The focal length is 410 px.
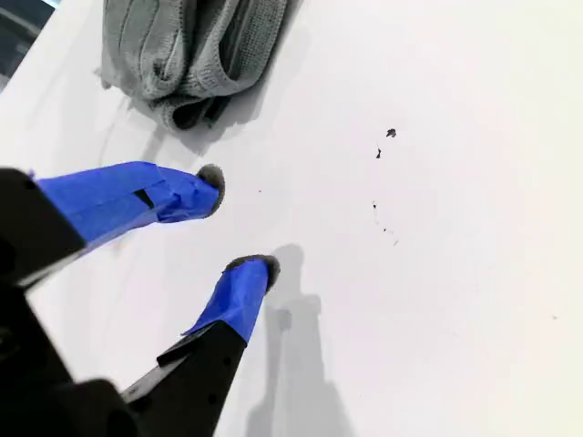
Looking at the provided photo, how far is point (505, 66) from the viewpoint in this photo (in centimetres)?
12.1

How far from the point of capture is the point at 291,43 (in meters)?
0.19

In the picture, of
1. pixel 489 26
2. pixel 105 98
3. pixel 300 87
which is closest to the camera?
pixel 489 26

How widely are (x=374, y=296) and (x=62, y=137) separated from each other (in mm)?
332

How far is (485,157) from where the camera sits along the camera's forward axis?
0.12 metres

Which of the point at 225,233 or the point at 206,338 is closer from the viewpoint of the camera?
the point at 206,338

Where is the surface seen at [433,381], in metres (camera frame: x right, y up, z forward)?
(0.036, -0.043, 0.109)

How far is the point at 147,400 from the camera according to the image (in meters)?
0.07

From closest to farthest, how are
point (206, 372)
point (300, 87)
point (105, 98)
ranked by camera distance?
point (206, 372), point (300, 87), point (105, 98)

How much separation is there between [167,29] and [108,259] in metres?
0.13

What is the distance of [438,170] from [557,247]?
0.126ft

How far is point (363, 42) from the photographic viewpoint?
0.16 meters

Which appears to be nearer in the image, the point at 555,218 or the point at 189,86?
the point at 555,218

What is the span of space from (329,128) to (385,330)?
0.256ft

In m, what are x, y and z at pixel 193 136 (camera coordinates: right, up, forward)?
(-0.054, 0.044, 0.220)

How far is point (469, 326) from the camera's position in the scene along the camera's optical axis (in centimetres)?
10.7

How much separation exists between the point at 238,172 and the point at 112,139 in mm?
146

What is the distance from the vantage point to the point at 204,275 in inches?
7.13

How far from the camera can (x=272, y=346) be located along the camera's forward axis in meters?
0.15

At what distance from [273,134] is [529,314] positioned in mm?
119

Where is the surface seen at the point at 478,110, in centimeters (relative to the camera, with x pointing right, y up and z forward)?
(5.4, 3.2, 12.2)

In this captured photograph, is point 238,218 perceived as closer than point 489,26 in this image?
No

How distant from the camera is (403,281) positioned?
0.400 feet
